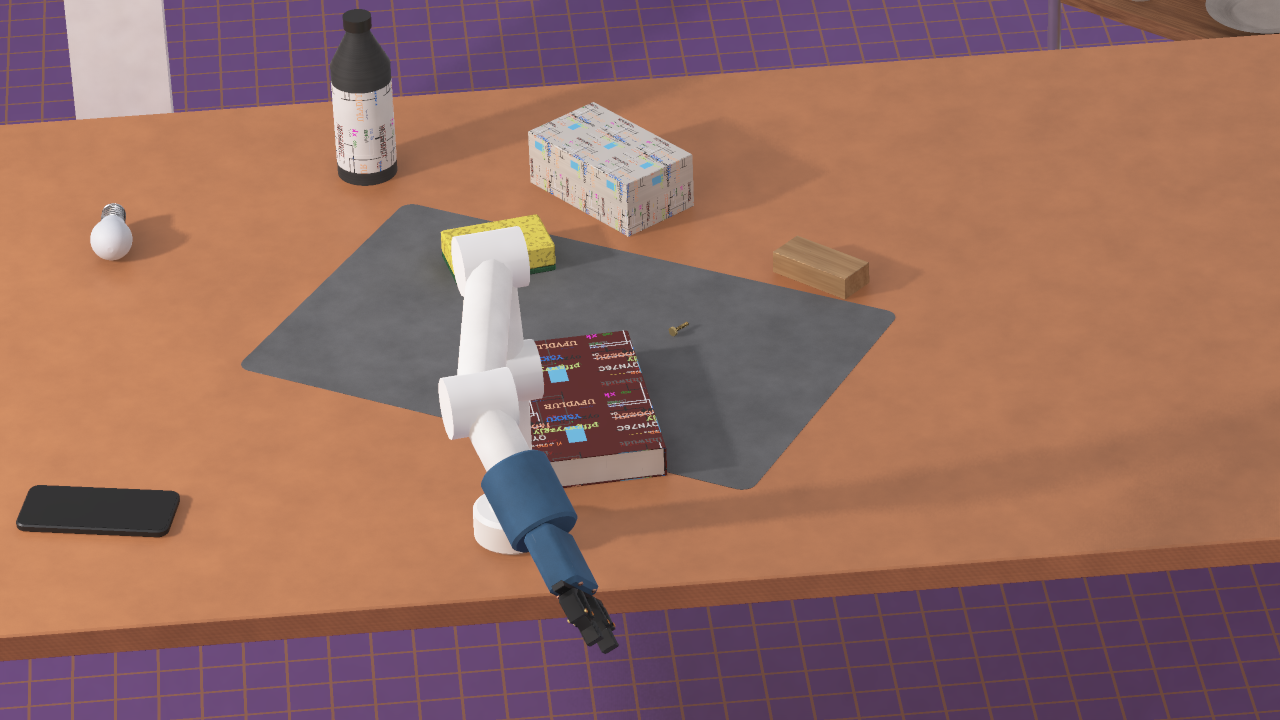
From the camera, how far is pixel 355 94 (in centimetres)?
536.9

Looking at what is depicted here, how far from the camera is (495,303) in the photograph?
4670 mm

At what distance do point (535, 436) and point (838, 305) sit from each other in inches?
16.21

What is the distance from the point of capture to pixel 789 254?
17.161ft

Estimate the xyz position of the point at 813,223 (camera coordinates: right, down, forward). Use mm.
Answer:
(180, -142, 5331)

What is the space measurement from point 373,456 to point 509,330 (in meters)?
0.31

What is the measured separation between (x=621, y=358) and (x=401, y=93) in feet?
7.37

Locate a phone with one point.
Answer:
(98, 511)

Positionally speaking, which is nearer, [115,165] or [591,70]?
[115,165]

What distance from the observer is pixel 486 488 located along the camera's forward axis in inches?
179.78

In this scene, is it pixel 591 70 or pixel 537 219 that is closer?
pixel 537 219

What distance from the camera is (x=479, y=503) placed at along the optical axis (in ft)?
15.88

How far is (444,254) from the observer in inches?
207.95

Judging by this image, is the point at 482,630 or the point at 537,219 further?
the point at 482,630

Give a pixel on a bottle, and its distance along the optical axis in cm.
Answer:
(363, 105), 537.6 cm

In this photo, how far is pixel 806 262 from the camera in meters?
5.22

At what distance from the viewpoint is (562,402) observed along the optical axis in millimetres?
4991

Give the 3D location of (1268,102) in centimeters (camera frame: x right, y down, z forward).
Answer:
(67.6, -27.7, 551.6)

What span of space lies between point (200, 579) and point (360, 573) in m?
0.15
